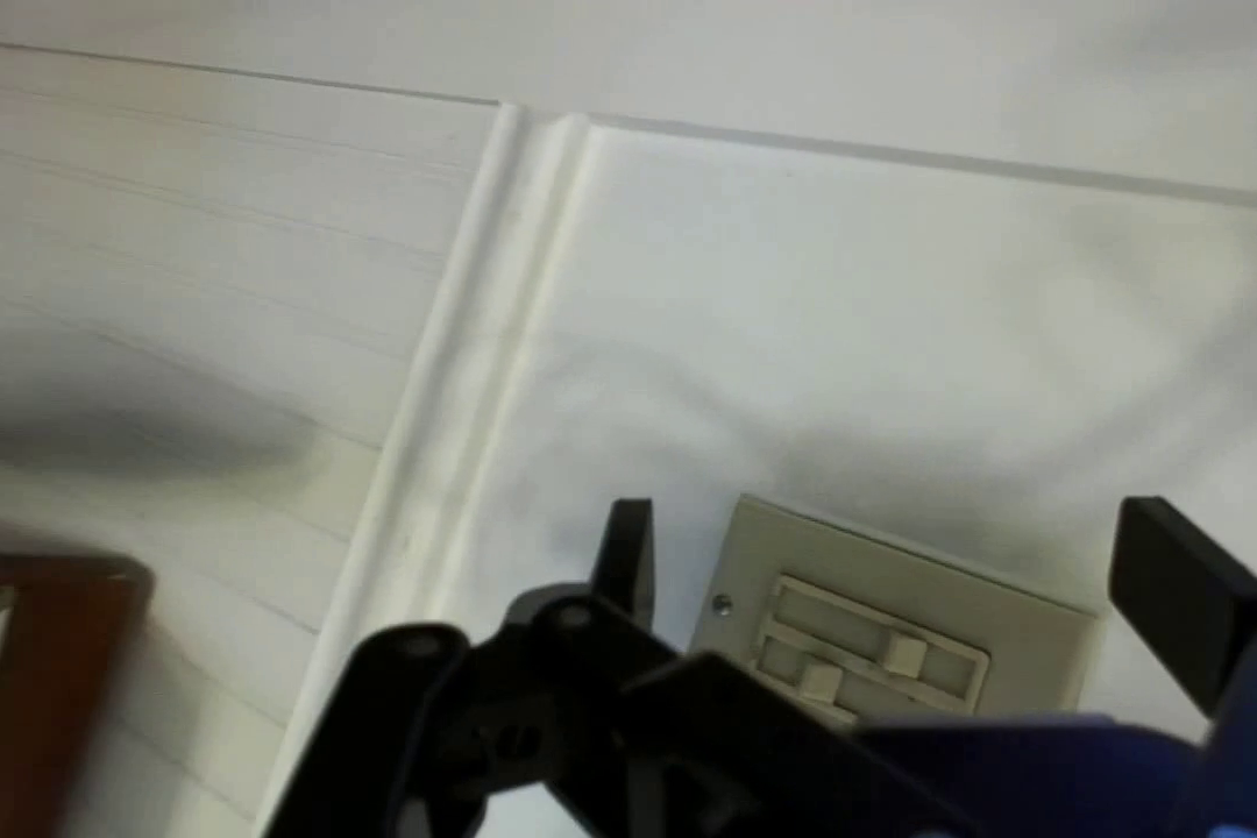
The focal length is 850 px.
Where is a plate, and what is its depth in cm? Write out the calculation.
Location: (793, 535)
Endpoints: (710, 582), (1075, 702)
Size in pixels = √((1075 - 710)² + (702 - 582)²) = 384 px
Physical size ≈ 11.2 cm
Depth = focal length · physical size / size in pixels = 850 · 11.2 / 384 = 24.8 cm
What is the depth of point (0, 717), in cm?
38.2
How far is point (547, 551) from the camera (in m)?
0.347
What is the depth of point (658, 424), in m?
0.332
